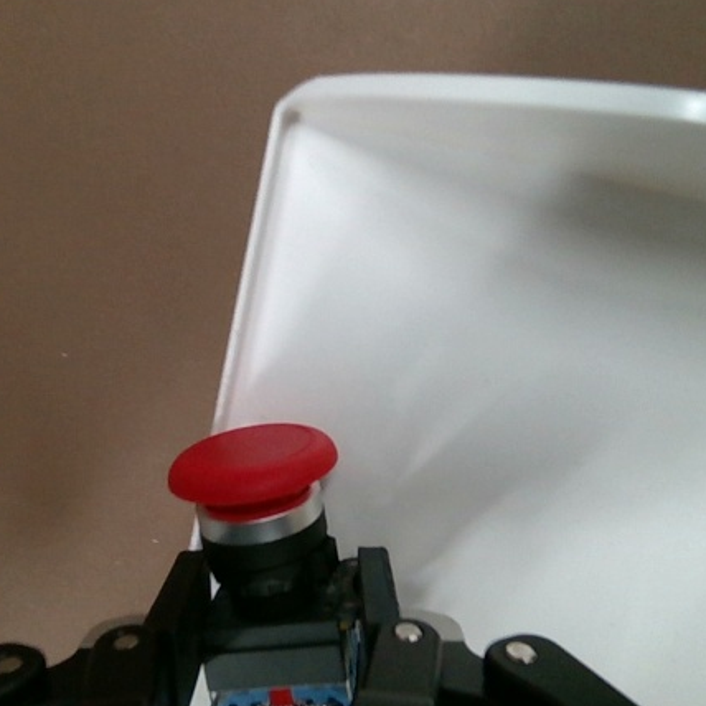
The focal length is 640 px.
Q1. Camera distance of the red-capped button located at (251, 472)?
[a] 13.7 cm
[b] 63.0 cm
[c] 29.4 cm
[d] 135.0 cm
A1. [a] 13.7 cm

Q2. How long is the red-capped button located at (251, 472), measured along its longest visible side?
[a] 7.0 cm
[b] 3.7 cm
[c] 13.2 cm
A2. [b] 3.7 cm

